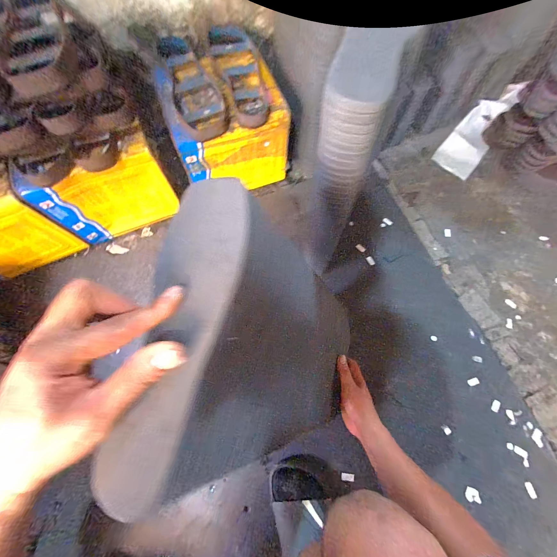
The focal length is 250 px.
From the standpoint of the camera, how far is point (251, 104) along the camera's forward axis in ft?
1.80

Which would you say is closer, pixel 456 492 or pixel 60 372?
pixel 60 372

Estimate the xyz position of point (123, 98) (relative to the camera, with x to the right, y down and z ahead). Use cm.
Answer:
(-28.7, -33.4, 46.9)

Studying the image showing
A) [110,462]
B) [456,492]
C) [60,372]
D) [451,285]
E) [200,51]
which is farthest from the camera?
[451,285]

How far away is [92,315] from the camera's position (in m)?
0.18

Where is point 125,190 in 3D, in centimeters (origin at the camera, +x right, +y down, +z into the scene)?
(-35.7, -20.5, 59.1)

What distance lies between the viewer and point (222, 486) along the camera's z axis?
0.51m

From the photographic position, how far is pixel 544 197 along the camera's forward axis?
0.76 meters

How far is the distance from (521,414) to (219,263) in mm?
719

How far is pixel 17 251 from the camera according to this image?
58.8cm

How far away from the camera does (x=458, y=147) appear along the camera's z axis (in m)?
0.81

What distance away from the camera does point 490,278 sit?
66.5 centimetres

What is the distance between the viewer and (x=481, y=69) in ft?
2.30

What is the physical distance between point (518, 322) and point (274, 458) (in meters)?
0.67

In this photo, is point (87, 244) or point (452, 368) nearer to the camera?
point (452, 368)

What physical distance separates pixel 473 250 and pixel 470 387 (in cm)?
36.7

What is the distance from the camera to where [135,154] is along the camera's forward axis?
516 millimetres

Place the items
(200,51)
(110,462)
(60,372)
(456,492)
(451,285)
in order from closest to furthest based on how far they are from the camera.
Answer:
(60,372)
(110,462)
(456,492)
(200,51)
(451,285)

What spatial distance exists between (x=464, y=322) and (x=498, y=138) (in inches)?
23.53

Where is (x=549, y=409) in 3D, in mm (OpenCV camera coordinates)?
(590, 286, 551)

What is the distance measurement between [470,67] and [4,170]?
111.4cm

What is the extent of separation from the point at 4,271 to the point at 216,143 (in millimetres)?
600
